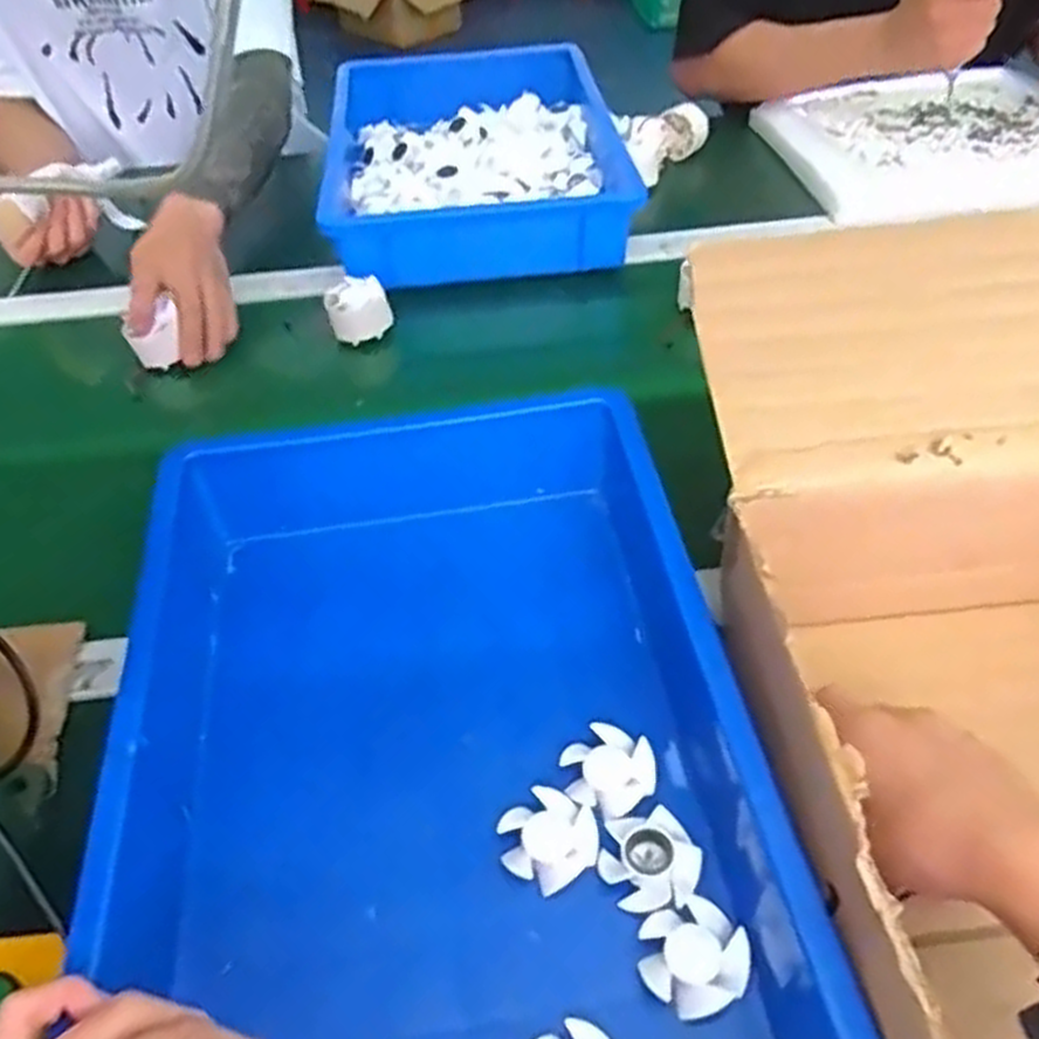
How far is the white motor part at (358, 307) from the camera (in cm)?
77.8
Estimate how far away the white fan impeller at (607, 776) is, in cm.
45.7
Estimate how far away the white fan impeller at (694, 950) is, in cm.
39.3
